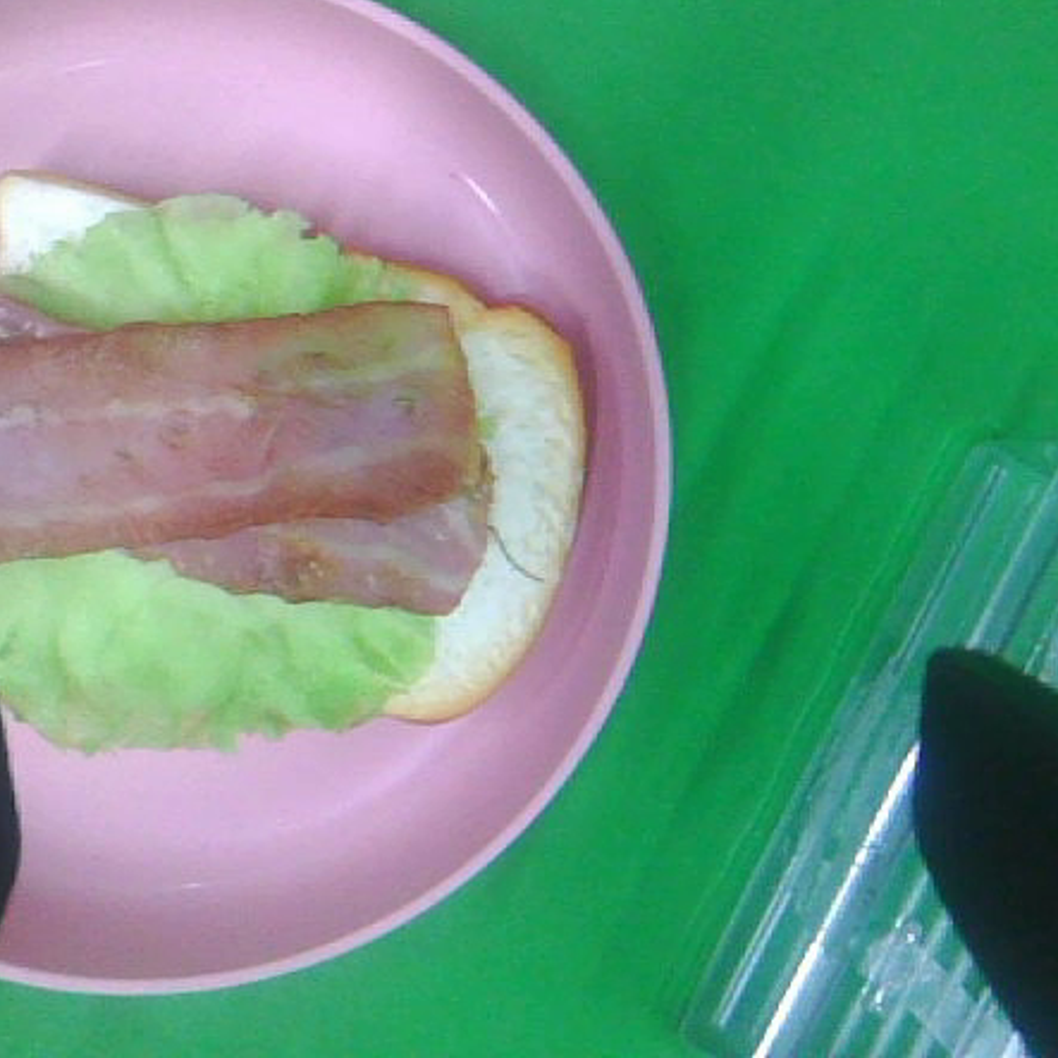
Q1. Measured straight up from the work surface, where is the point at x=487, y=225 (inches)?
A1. Roughly 0.6 inches

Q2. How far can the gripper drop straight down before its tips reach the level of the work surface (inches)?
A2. Roughly 6.3 inches

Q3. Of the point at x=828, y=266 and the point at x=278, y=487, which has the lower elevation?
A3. The point at x=828, y=266

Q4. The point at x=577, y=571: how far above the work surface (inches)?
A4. Roughly 0.8 inches

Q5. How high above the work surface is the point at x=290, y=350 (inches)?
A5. Roughly 1.4 inches

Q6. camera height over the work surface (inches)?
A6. Roughly 10.8 inches

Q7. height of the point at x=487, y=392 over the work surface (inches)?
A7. Roughly 0.9 inches

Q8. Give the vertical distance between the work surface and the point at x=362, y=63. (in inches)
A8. Roughly 0.8 inches

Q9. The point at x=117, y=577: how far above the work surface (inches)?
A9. Roughly 1.0 inches

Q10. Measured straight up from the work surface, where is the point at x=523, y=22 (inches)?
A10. Roughly 0.0 inches

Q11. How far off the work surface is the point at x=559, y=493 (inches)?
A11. Roughly 0.9 inches

